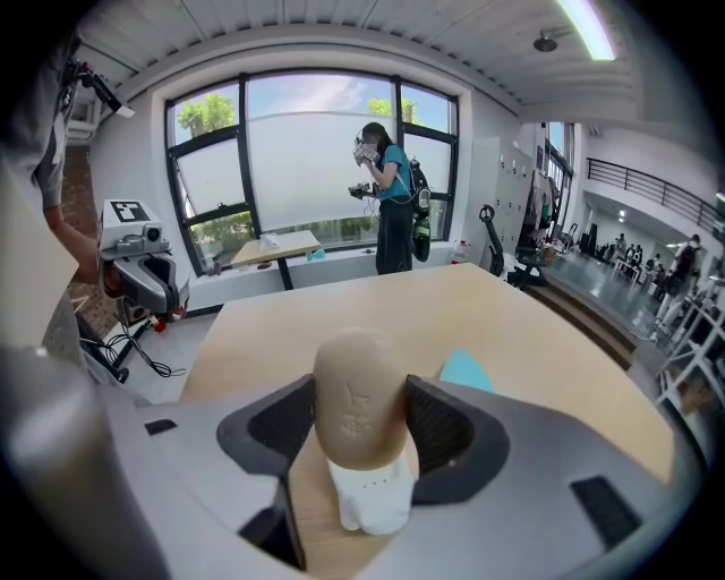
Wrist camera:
The soap at pixel x=358, y=397 vs pixel x=392, y=172, which is nearer the lens? Tell me briefly.
It looks like the soap at pixel x=358, y=397 is nearer.
what depth is pixel x=515, y=317 at
Tell me briefly.
Depth: 38.1 centimeters.
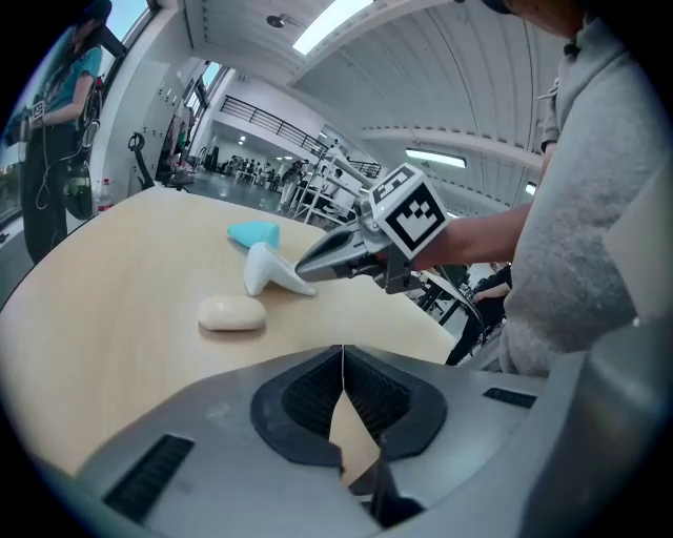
Pixel x=203, y=349 vs pixel x=298, y=195, which is nearer the lens? Tell me briefly.
It looks like pixel x=203, y=349 is nearer.
what depth is pixel x=416, y=204 at
Tell me briefly.
Depth: 13.6 centimeters.
